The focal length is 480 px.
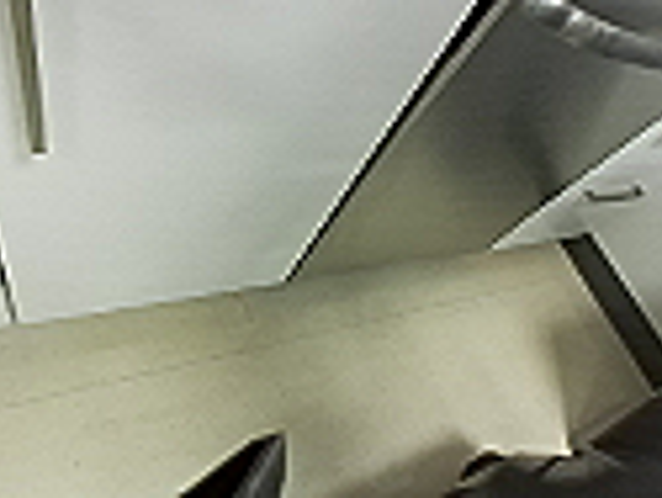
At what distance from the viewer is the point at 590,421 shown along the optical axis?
1279 mm

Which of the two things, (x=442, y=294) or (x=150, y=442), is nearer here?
(x=150, y=442)

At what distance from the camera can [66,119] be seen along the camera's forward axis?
47.7cm

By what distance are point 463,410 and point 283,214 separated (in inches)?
27.47

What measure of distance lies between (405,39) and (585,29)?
0.645ft

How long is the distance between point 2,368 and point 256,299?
47.2 centimetres

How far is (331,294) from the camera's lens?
1.171 m

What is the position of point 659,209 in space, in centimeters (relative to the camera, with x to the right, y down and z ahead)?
(95.1, -11.5, 135.3)

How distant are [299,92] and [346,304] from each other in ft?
2.319

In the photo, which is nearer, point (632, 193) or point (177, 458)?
point (177, 458)

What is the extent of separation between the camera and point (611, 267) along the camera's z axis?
4.983 feet

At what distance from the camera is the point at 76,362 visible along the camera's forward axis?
0.880 metres

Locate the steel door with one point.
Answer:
(500,145)

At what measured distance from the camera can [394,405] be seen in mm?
1078

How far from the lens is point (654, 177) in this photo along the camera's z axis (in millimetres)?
1250

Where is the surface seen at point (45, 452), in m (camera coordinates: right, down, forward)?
(-0.465, 0.333, 0.799)

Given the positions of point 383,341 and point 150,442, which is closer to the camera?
point 150,442

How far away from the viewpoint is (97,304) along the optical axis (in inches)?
32.72
